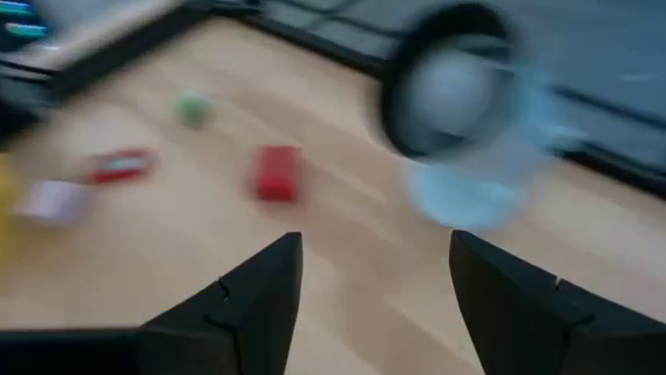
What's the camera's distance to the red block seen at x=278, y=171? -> 393 mm
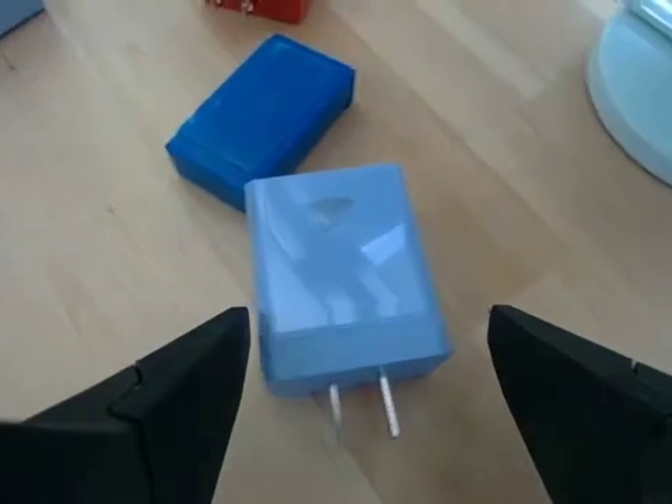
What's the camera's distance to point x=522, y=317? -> 98 mm
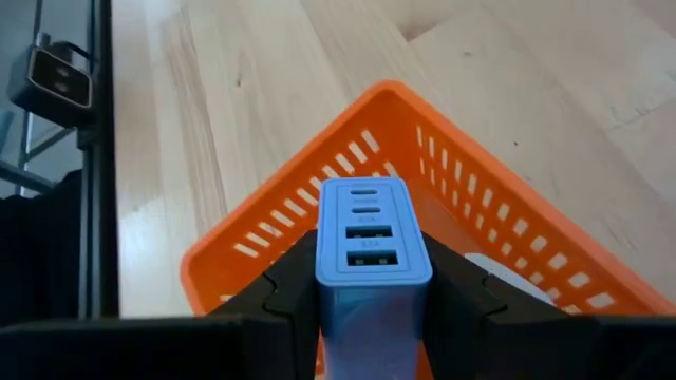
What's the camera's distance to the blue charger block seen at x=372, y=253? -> 82 mm
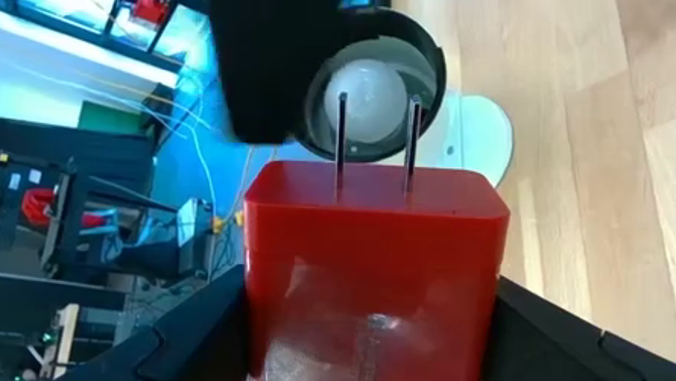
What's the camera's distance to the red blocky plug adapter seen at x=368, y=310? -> 89 mm
